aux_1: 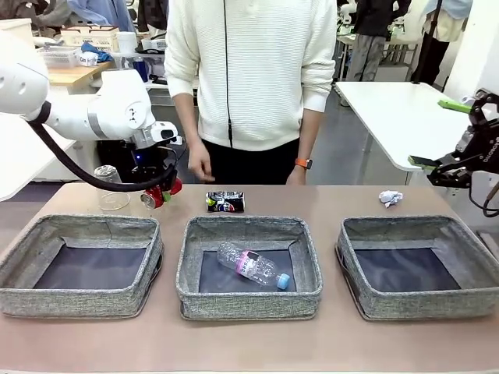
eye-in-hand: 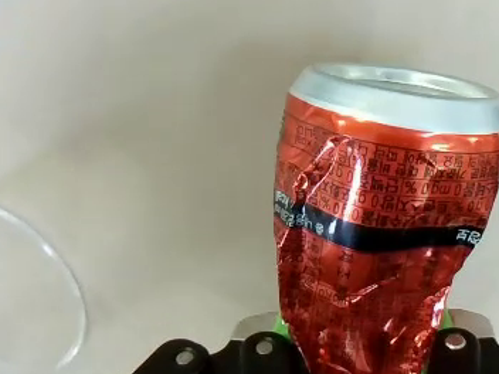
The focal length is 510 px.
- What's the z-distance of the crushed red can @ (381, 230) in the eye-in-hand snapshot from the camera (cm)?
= 9.8
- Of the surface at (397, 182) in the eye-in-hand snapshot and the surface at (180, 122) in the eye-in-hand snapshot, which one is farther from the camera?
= surface at (180, 122) in the eye-in-hand snapshot
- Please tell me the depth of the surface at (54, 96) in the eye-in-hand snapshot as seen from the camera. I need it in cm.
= 16.7
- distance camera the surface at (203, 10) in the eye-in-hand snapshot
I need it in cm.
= 15.2
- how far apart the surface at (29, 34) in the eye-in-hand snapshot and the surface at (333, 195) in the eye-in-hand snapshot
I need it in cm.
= 12.1
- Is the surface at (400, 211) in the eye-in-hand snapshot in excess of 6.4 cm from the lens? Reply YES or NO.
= YES.
